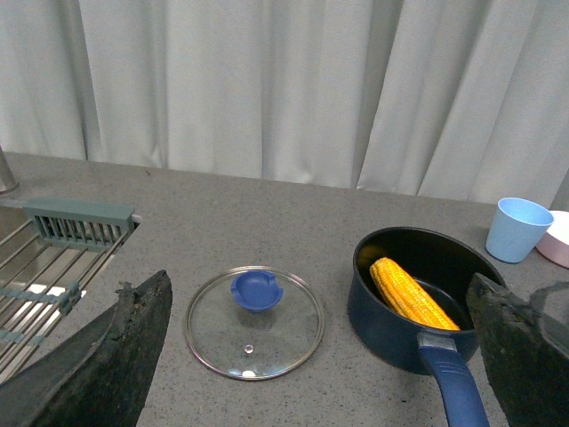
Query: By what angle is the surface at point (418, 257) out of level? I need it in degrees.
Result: 88
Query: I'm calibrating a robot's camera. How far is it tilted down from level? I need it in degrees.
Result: 33
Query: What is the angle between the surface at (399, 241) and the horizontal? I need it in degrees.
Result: 85
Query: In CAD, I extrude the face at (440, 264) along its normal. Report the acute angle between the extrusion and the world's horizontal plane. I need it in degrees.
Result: 1
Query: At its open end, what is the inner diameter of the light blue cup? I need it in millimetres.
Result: 68
